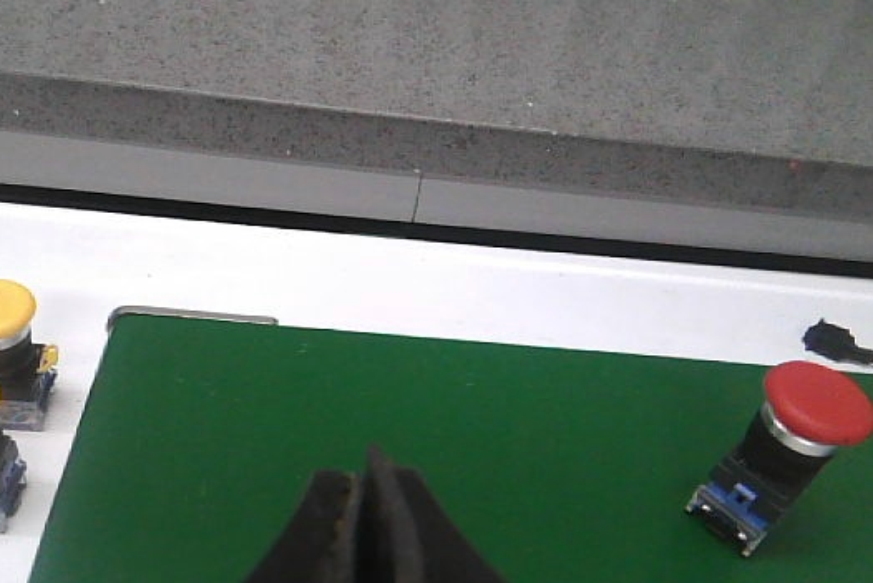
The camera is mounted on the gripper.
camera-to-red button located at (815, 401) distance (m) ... 0.300
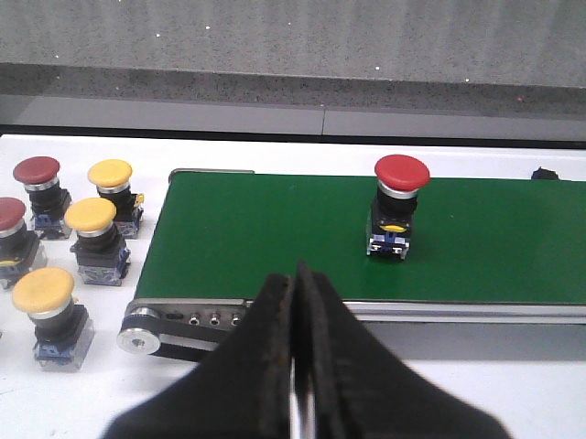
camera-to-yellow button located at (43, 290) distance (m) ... 0.308
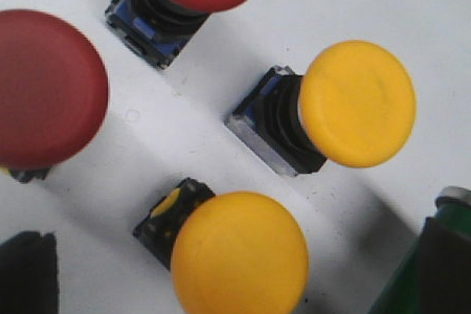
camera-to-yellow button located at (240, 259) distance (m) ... 0.138
